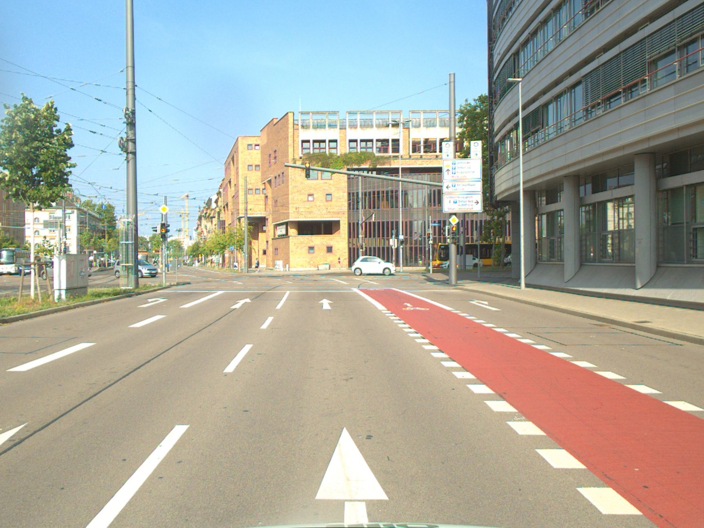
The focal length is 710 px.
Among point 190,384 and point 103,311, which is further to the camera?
point 103,311

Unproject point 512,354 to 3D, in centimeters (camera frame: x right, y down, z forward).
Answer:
(262, 140, 1163)

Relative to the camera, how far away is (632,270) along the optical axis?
76.5 feet

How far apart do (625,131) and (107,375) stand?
17562 mm

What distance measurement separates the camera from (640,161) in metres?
21.7

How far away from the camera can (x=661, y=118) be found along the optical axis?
1938cm

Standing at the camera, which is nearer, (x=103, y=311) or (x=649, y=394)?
(x=649, y=394)

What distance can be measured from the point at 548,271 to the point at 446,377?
23.0 m

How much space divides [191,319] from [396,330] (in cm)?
521

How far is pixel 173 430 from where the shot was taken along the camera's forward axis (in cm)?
641

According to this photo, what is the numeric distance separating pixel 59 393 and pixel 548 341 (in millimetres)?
8872

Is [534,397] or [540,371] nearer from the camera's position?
[534,397]

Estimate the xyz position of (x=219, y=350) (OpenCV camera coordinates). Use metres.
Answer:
(-2.18, 1.35, 11.69)

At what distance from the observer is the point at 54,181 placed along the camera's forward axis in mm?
20630

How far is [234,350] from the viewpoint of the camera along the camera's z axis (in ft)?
38.7

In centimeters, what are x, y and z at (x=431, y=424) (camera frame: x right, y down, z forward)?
(76, 146, 680)

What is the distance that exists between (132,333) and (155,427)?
26.7 feet

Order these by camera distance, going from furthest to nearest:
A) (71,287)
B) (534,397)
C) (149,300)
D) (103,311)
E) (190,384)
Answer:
(149,300) > (71,287) > (103,311) > (190,384) > (534,397)

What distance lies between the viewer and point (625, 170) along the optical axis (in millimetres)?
24369

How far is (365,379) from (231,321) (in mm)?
8410

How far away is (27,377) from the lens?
29.0 feet

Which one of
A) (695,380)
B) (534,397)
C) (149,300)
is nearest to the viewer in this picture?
(534,397)

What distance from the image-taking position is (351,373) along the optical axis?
31.3ft
